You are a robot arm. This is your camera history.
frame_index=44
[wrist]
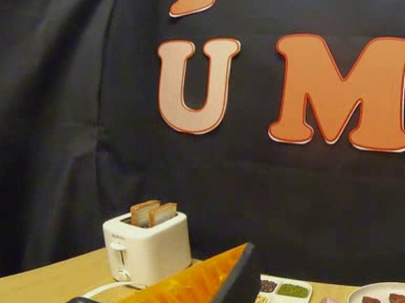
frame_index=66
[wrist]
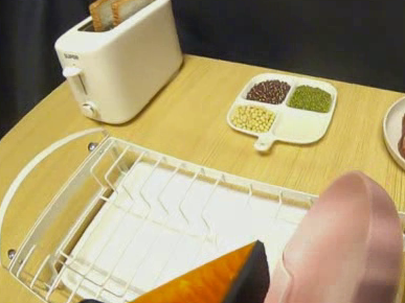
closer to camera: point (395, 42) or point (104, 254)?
point (104, 254)
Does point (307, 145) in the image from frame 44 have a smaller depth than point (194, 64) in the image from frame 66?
no
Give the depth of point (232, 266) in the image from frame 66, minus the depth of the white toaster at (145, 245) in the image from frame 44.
-48.6 cm
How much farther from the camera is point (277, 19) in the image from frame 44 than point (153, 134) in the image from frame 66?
28.7 cm
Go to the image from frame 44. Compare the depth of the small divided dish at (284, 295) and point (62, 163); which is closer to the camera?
the small divided dish at (284, 295)
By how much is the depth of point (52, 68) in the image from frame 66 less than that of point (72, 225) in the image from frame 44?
16.3 cm
